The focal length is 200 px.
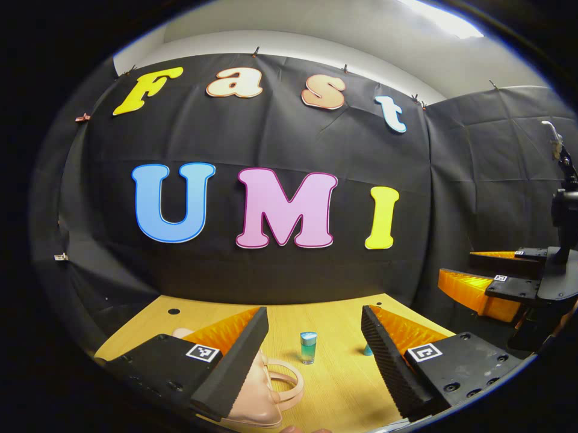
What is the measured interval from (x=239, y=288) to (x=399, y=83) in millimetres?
1604

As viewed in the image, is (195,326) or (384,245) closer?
(195,326)

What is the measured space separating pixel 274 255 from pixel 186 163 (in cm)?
51.3

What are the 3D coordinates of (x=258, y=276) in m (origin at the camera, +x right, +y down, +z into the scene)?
(-0.120, 0.256, 0.695)

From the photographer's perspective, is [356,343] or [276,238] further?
[276,238]

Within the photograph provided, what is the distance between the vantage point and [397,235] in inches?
29.63

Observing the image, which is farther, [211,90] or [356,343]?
[211,90]

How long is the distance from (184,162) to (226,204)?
0.254 m

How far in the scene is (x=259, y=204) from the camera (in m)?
0.663

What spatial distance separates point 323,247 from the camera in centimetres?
70.6

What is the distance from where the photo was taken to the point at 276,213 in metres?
0.670

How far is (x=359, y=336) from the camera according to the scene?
496mm

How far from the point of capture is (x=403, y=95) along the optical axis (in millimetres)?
772

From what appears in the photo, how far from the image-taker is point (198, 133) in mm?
626

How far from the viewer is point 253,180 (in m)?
0.660

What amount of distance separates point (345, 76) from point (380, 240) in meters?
0.997

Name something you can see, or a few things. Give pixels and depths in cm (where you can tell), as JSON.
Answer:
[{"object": "small blue-green bottle", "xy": [307, 348], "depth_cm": 36.7}, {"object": "wooden table", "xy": [327, 391]}, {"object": "pale pink suitcase", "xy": [258, 394]}]

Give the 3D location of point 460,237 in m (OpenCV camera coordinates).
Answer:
(0.824, 0.113, 0.657)
